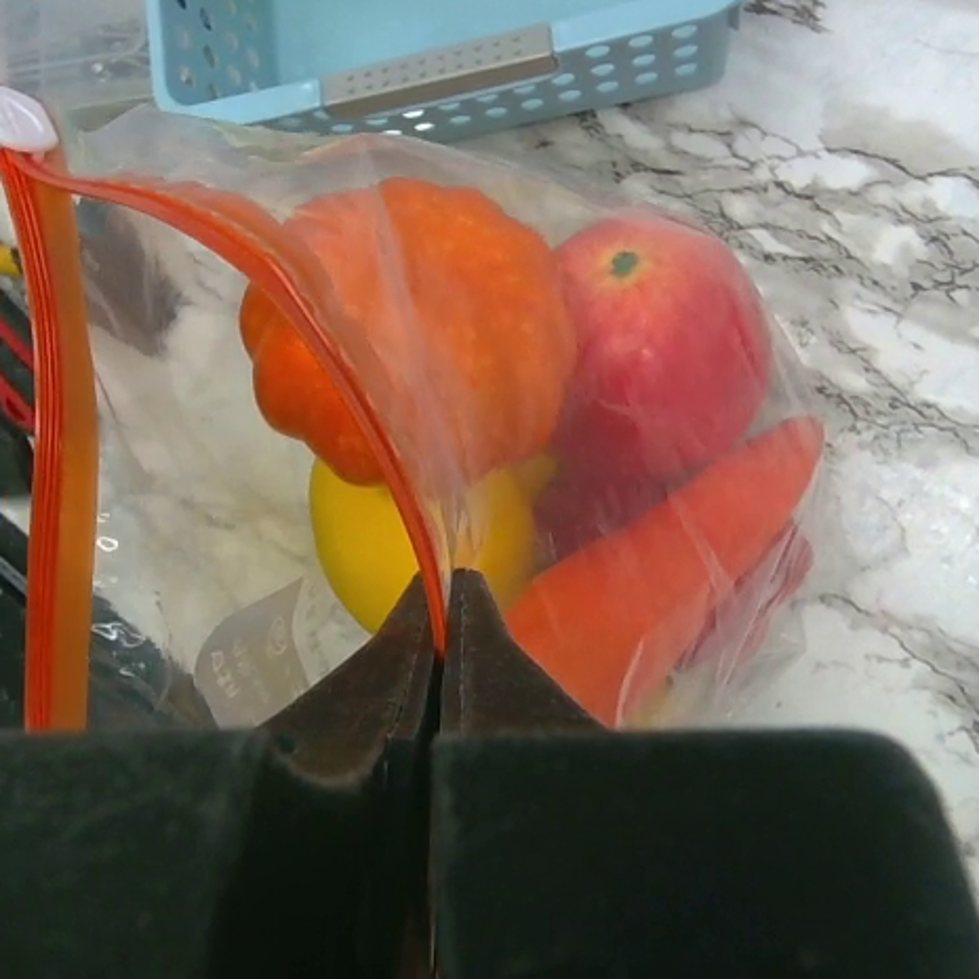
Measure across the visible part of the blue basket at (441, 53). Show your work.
Real size ≈ 20.5 cm
Edges: (152, 54), (725, 54)
Size in the image = 725 − 152 = 573 px
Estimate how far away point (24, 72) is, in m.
0.383
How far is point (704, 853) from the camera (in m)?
0.031
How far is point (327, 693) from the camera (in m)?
0.090
